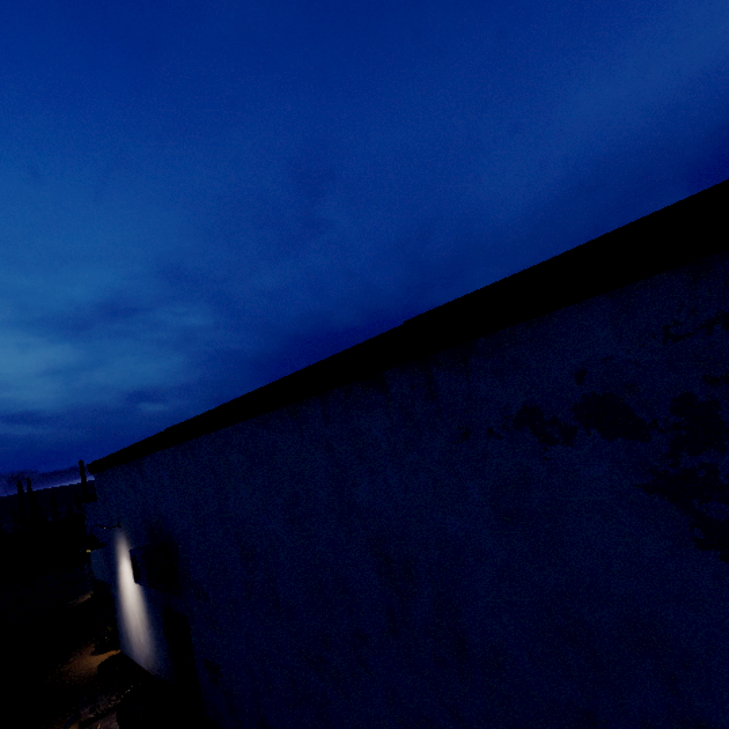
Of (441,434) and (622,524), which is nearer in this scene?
(622,524)

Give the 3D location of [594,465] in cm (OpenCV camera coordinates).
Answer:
(124, 55, 227)

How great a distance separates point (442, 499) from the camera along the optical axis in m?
3.02

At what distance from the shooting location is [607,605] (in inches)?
88.9

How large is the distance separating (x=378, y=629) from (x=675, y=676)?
2211 millimetres

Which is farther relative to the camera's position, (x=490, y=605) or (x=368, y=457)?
(x=368, y=457)

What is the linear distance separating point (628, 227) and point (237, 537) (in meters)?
5.17

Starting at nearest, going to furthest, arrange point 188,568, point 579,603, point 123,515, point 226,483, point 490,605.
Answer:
point 579,603
point 490,605
point 226,483
point 188,568
point 123,515

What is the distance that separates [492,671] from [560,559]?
103cm

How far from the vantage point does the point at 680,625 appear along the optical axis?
2.02 m

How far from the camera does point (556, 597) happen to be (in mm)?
2462

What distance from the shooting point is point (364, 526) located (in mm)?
3635

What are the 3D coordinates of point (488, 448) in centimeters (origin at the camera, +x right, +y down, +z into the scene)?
(80, 54, 272)

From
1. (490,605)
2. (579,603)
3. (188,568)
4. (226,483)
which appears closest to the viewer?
(579,603)

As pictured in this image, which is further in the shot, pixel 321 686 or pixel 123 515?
pixel 123 515

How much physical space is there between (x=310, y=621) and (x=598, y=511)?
326cm

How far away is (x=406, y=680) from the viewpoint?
3.40m

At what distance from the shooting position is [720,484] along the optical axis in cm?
188

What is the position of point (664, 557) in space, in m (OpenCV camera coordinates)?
(1.48, 0.95, 2.05)

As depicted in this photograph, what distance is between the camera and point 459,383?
112 inches

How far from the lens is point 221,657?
5947 mm

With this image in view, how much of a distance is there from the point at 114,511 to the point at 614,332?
407 inches

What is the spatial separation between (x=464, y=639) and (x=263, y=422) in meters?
2.81
